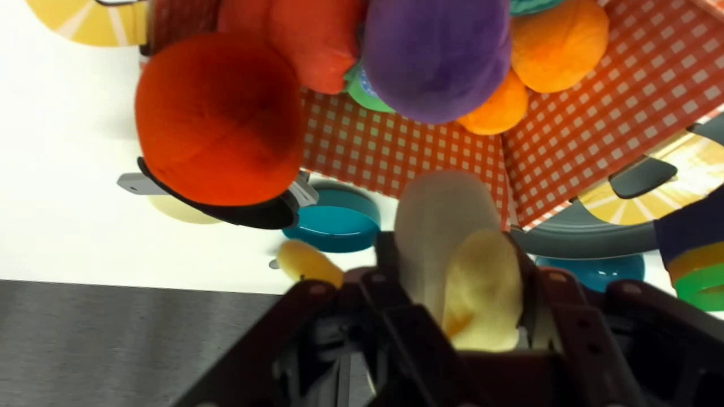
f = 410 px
* **basket in view:** Yes
* **the surface at (x=441, y=339) camera range:** 92 millimetres
